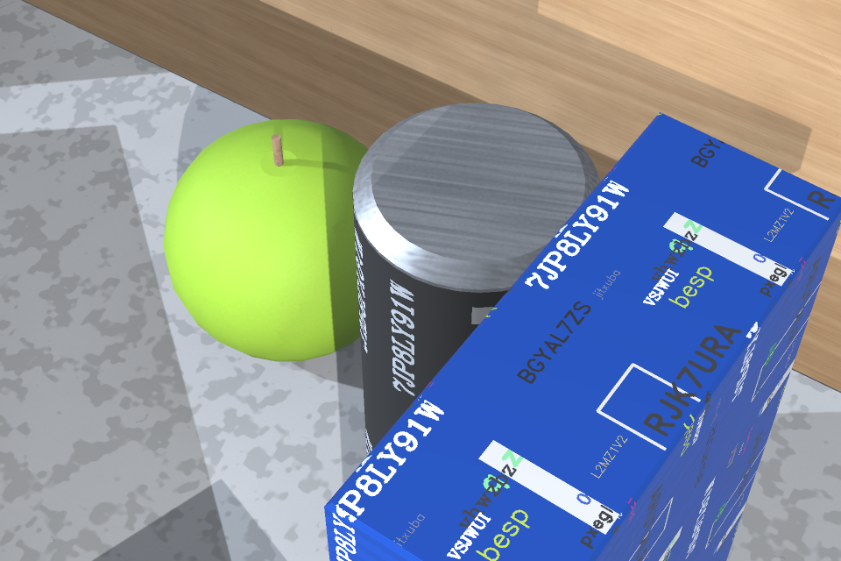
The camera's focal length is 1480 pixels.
The depth of the surface at (433, 324) is 310 millimeters.
The depth of the surface at (756, 440) is 289 millimeters.
The z-distance from the camera to the surface at (407, 430) is 216 millimeters.
The distance from the camera to the surface at (227, 300) comes out to 405 millimeters.
Going straight from the surface at (433, 324) to the surface at (756, 440) covers 70 millimeters.
